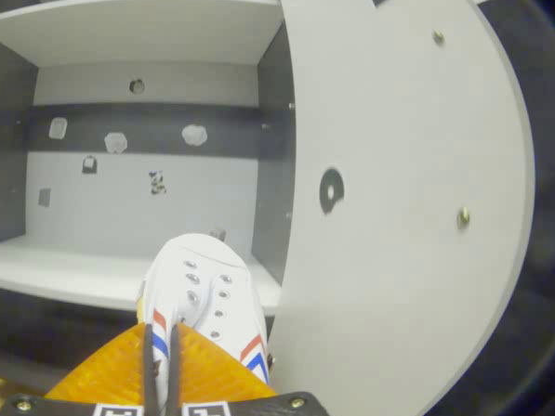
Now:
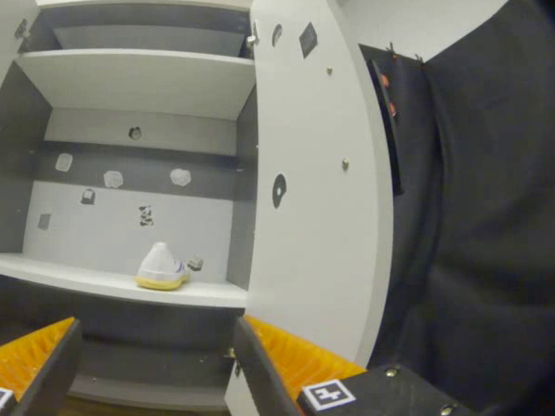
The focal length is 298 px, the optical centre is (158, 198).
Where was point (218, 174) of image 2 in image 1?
[238, 129]
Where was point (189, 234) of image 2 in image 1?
[208, 201]
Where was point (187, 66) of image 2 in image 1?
[192, 6]
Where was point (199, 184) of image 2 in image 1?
[217, 142]
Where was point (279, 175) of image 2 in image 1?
[330, 170]
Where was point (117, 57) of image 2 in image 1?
[100, 2]
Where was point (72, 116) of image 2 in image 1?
[62, 74]
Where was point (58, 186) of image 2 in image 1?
[54, 155]
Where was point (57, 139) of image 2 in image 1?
[47, 103]
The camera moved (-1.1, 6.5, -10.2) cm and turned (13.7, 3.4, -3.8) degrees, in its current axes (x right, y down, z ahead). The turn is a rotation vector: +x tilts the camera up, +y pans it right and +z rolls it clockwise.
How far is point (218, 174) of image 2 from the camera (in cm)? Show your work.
Match in image 1: (238, 129)
Lens distortion: too large to triangulate
Estimated depth ≈ 72.4 cm
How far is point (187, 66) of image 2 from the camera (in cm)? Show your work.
Match in image 1: (192, 6)
Lens distortion: too large to triangulate
Estimated depth ≈ 52.5 cm
